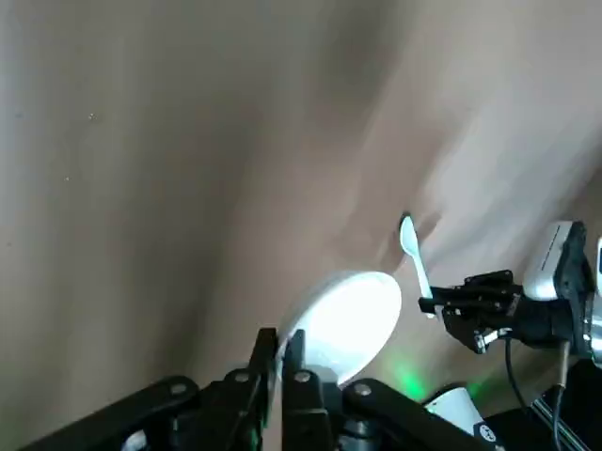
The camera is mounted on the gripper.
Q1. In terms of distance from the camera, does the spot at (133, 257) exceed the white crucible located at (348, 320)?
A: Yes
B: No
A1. A: Yes

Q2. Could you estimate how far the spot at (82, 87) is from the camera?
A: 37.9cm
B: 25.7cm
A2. B: 25.7cm

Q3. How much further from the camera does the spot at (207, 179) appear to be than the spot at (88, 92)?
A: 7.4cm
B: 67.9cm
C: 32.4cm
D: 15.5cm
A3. A: 7.4cm

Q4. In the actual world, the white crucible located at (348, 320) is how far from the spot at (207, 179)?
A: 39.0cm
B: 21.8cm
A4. B: 21.8cm

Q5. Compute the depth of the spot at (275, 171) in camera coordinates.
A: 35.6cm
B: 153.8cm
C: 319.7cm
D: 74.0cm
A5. A: 35.6cm

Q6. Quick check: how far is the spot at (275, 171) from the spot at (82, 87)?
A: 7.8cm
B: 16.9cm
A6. B: 16.9cm

